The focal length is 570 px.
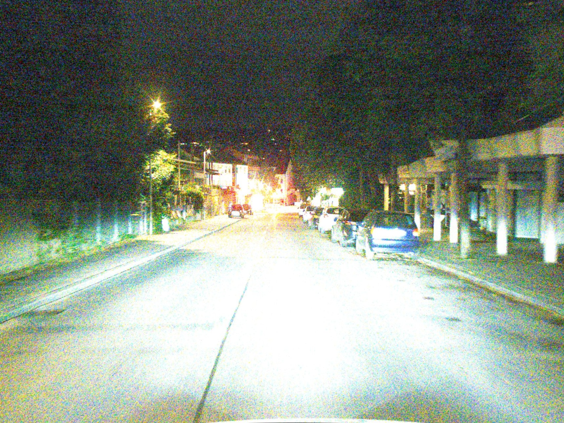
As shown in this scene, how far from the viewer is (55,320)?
783 cm

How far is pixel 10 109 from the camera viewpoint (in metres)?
14.6

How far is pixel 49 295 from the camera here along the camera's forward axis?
9.52 m

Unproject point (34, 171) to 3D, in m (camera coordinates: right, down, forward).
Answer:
(-5.89, -0.91, 13.64)

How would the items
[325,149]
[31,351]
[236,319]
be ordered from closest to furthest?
[31,351]
[236,319]
[325,149]

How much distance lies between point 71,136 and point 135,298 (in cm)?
631

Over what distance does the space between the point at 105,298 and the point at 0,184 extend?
5719 mm

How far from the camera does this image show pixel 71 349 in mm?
6243

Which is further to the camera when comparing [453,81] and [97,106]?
[453,81]

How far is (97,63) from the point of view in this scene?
1476cm

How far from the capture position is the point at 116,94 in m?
15.8

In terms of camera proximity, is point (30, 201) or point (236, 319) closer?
point (236, 319)

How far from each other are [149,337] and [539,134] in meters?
11.0

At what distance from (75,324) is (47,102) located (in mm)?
8461

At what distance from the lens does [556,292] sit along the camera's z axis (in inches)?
379

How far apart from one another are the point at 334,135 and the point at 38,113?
2347 centimetres

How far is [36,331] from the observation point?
7.23 m

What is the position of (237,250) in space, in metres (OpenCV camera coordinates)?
(-1.48, 1.25, 19.04)

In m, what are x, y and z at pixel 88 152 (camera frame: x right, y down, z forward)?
(-5.74, -1.67, 17.02)

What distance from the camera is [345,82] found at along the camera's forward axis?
26.0 meters

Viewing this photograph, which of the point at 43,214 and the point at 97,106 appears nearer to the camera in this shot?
the point at 43,214

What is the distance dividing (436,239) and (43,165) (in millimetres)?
14879

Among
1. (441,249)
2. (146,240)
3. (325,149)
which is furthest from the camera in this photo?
(325,149)
